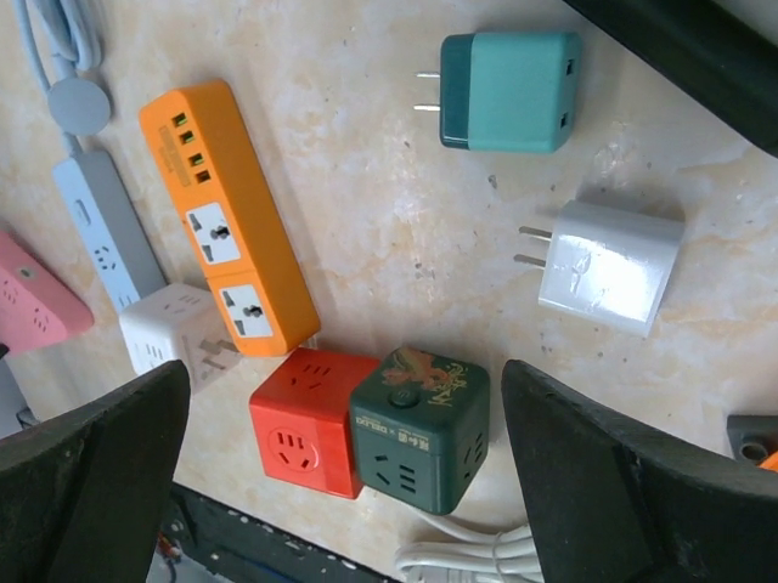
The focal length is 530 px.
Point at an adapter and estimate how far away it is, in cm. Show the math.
Position in the image: (418, 403)
Endpoints: (399, 498), (436, 356)
Apparent span = sqrt((436 - 399)**2 + (498 - 356)**2) = 147 px
Physical span ~ 7.4 cm
Depth = focal length * physical span / apparent span = 530 * 7.4 / 147 = 26.7 cm
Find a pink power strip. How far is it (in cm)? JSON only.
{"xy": [35, 312], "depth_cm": 49.5}
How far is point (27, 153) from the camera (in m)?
0.448
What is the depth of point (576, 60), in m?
0.185
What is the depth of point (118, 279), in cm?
39.2
